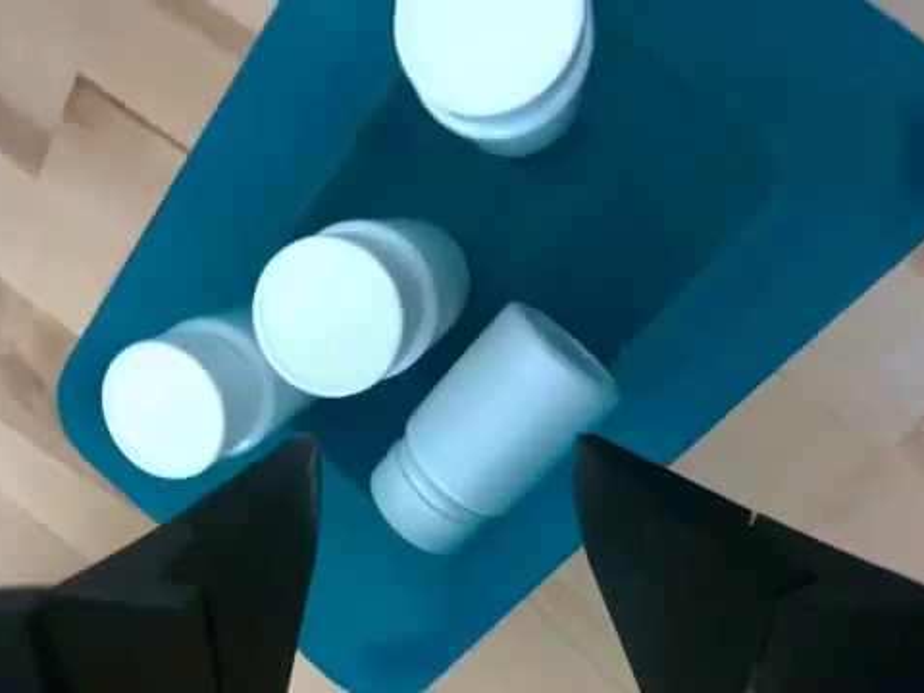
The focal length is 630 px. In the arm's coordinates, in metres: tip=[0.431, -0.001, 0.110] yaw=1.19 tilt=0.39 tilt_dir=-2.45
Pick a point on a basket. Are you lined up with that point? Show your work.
Basket: pixel (849, 212)
Spot straight below the gripper: (513, 384)
Error right in the picture ≈ 0.087 m
Error up in the picture ≈ 0.047 m
Picture right, in the arm's axes = (cos(yaw), sin(yaw)) = (cos(1.19), sin(1.19)) = (0.372, 0.928)
Picture up, in the arm's axes = (-sin(yaw), cos(yaw)) = (-0.928, 0.372)
Move = error right · picture right + error up · picture up = 0.087 · (0.372, 0.928) + 0.047 · (-0.928, 0.372) = (-0.011, 0.098) m
Goal = tip + move = (0.431, -0.001) + (-0.011, 0.098) = (0.420, 0.097) m
Length of the move = √((-0.011)² + 0.098²) = 0.099 m
Lined up (within 0.02 m)? 0.099 ≥ 0.02, so no
